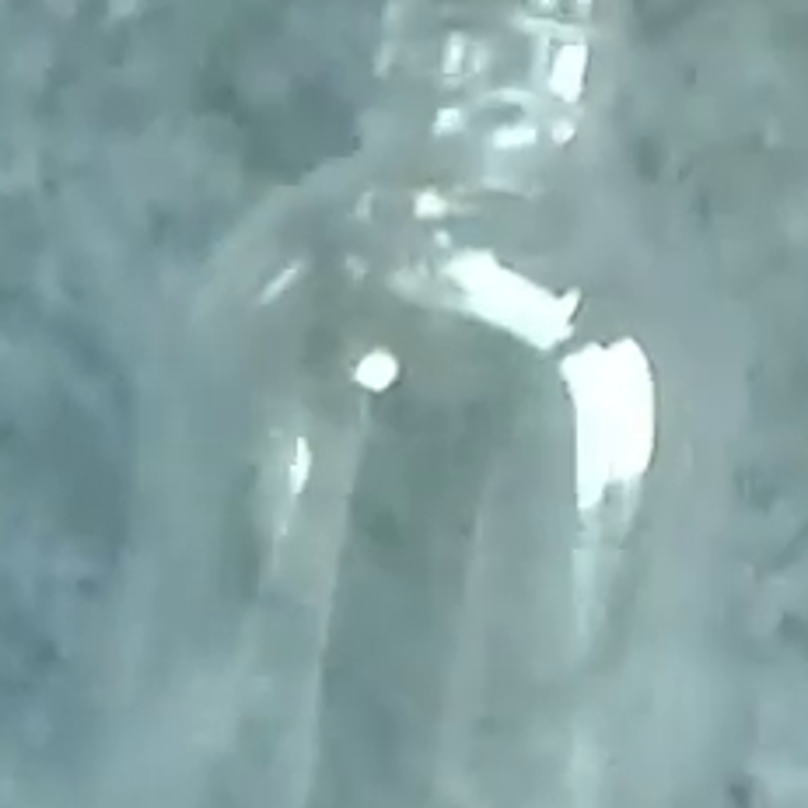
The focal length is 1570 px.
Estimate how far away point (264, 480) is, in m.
0.12
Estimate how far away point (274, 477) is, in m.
0.12
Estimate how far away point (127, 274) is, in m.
0.13
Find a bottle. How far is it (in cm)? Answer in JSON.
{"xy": [407, 753], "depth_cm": 12.4}
